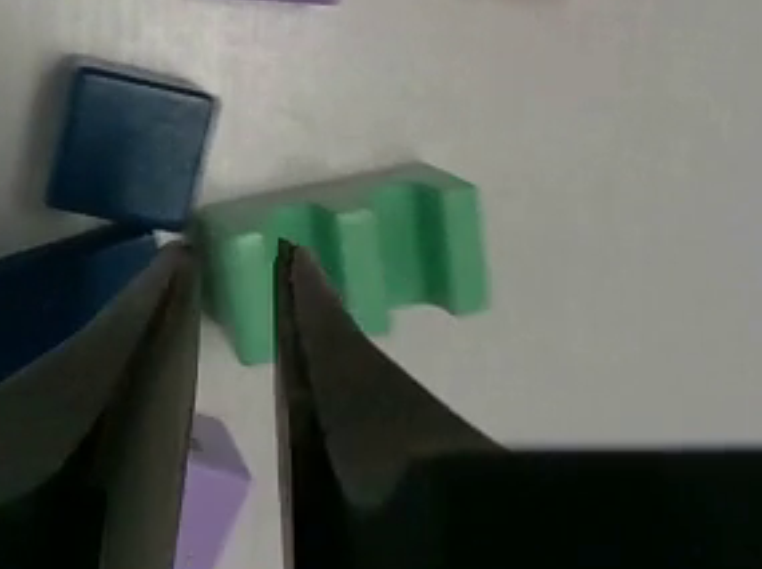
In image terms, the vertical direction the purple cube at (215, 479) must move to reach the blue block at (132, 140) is up.
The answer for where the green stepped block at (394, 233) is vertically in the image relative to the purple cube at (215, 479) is up.
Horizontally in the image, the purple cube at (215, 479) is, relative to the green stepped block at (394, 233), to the left.
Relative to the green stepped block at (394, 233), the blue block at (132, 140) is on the left in the image.
